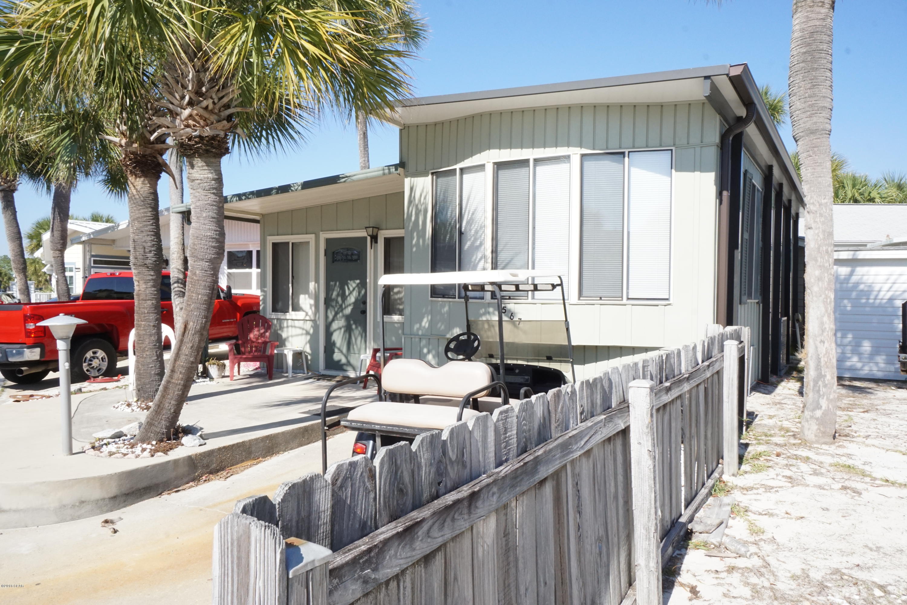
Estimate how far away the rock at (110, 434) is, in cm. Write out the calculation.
Endpoints: (93, 434), (124, 433)
Physical span ≈ 26.9 cm
Span in the image = √((124 − 93)² + (434 − 433)²) = 31 px
Focal length ≈ 680 px
Distance from the camera = focal length × physical span ÷ span in the image = 680 × 26.9 ÷ 31 = 590.1 cm
